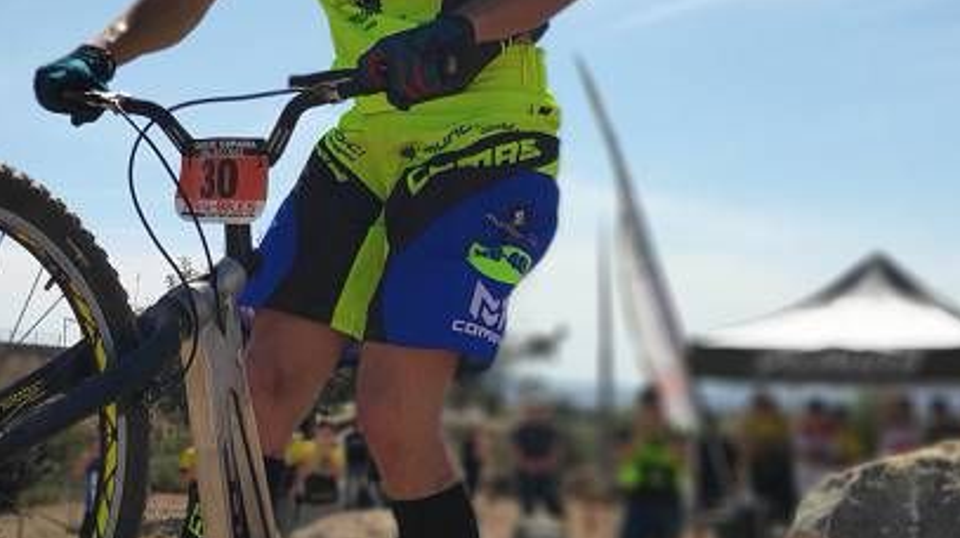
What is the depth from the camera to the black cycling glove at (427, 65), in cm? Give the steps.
Edge pixels: (362, 93), (490, 44)
Actual span across the line of sight ≈ 23.5 cm
Span in the image = sqrt((490 - 362)^2 + (93 - 44)^2) = 137 px
Focal length ≈ 1700 px
Distance = focal length * actual span / span in the image = 1700 * 23.5 / 137 = 291.6 cm
